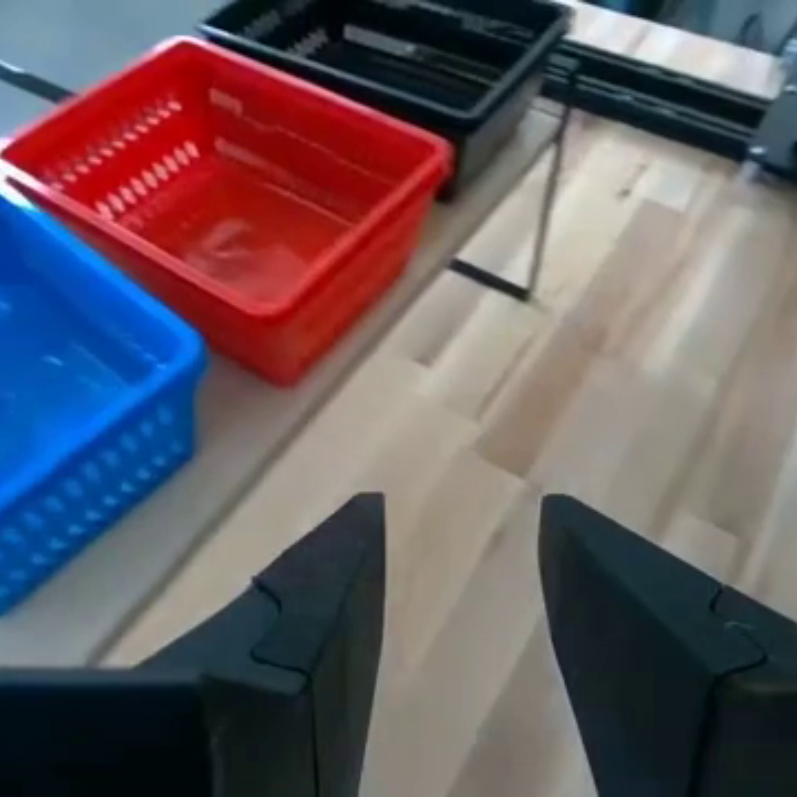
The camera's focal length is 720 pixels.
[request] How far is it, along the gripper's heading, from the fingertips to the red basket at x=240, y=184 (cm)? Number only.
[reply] 28.6
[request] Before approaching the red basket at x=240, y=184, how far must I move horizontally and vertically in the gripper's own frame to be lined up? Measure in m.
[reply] left 0.098, up 0.036
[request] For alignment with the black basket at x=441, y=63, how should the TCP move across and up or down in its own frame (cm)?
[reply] right 0.7, up 10.0
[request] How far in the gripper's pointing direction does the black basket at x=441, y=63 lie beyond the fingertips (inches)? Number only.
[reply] 14.2
